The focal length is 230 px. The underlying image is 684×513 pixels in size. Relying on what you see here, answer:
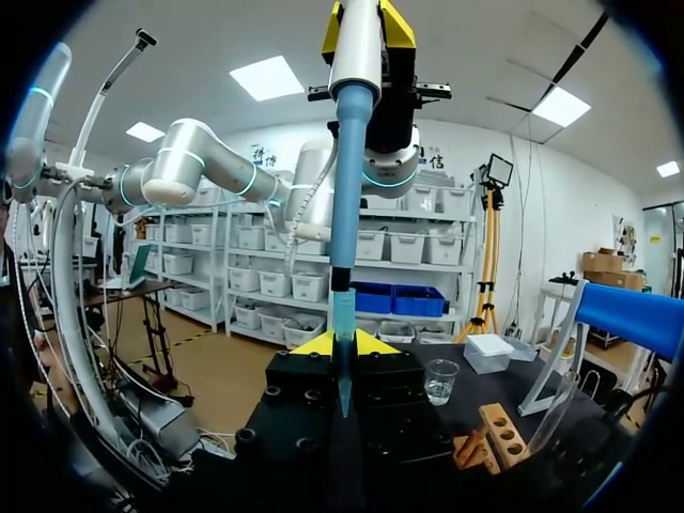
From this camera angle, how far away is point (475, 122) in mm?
2054

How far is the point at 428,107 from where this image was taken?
78.86 inches

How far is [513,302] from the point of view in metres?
2.031

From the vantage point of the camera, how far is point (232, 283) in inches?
81.90

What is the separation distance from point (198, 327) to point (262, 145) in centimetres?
242.3

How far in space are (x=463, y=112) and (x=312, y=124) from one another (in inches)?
71.96

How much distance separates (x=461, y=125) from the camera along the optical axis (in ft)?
7.122

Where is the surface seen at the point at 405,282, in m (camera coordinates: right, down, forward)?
(0.618, 0.342, 2.289)

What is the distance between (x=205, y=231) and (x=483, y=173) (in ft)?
9.049

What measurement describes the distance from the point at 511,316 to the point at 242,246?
3.103 m

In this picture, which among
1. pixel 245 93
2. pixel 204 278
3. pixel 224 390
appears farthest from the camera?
pixel 204 278

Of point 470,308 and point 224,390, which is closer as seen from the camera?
point 224,390

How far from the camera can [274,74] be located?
1.547 meters

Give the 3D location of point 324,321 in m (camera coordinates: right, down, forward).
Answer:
(-0.209, 0.673, 2.054)

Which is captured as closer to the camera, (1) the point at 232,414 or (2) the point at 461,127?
(1) the point at 232,414

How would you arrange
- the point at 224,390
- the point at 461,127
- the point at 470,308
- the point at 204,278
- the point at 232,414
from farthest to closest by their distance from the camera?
the point at 204,278 > the point at 461,127 > the point at 470,308 > the point at 224,390 > the point at 232,414

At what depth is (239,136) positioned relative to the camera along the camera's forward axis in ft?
8.822

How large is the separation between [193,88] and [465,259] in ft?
11.113

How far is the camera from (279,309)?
2.244m

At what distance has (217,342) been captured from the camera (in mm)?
1882

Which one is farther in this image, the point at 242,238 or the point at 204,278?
the point at 204,278

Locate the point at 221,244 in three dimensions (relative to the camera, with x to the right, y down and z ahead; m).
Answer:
(-1.460, -0.068, 2.356)

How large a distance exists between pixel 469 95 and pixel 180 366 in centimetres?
361.9
